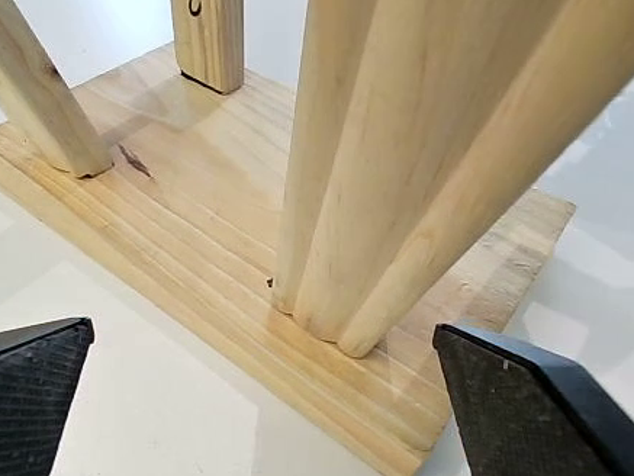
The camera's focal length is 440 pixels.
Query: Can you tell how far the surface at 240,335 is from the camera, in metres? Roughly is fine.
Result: It's roughly 0.16 metres from the lens.
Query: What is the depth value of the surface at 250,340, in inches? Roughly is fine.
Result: Looks like 6 inches.
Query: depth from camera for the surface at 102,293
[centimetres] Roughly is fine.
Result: The camera is 19 centimetres from the surface at 102,293.
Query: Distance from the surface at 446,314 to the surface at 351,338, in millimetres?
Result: Around 31 millimetres.
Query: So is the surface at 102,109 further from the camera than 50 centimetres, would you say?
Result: no
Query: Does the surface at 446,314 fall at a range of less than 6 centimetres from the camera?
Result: no
